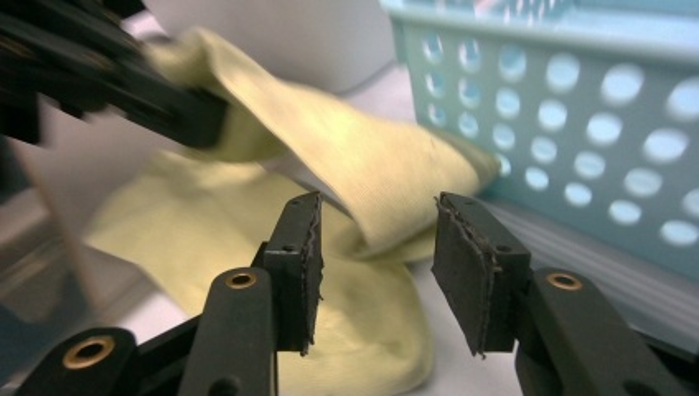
<question>Need the closer of the point at (604, 126) and the point at (612, 230) to the camera. Tell me briefly.</question>
<answer>The point at (604, 126), by the look of it.</answer>
<question>Camera-to-point at (292, 121) range? Report lengths in cm. No need to be exact. Tell me briefly.</question>
<answer>Roughly 14 cm from the viewpoint.</answer>
<question>How far does the point at (127, 225) sit from the point at (333, 367)? Report lengths in cm. No need to be exact. Tell me briefly.</question>
<answer>Close to 15 cm.</answer>
